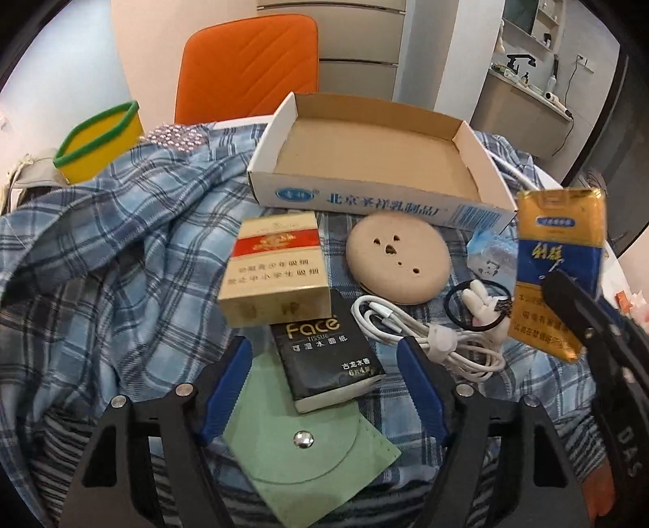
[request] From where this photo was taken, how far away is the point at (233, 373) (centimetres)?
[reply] 8.7 centimeters
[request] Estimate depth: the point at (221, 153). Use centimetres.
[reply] 25.4 centimeters
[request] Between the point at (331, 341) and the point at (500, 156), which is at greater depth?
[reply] The point at (500, 156)
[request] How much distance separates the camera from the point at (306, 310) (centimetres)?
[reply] 12.5 centimeters
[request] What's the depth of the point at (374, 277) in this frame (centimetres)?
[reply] 16.4 centimeters
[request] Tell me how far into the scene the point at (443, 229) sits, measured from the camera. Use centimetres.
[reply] 20.8 centimeters
